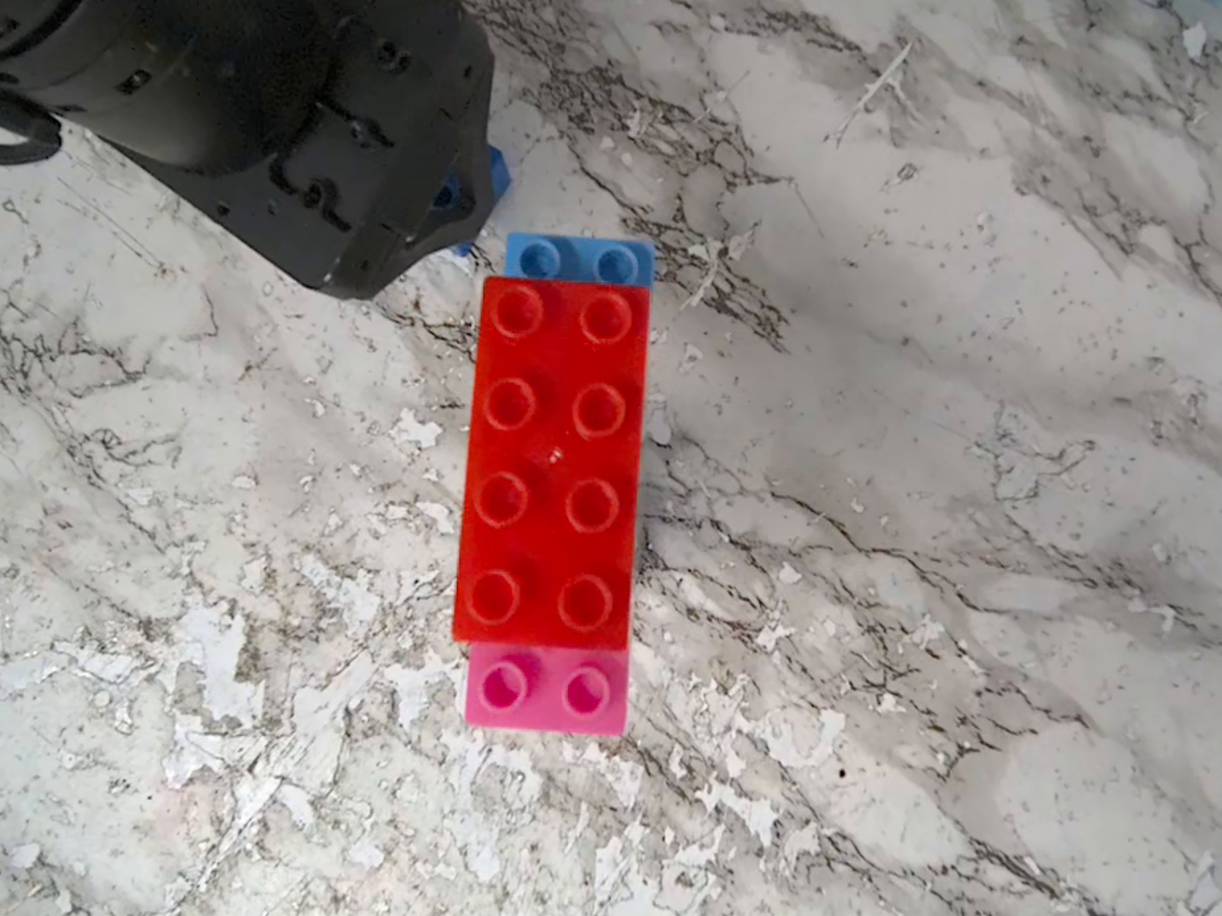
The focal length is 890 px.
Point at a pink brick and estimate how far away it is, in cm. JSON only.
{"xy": [546, 692], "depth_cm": 17.3}
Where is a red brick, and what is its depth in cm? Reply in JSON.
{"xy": [552, 457], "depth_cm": 16.0}
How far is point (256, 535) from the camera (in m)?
0.292
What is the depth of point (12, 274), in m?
0.302
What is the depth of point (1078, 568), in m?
0.295
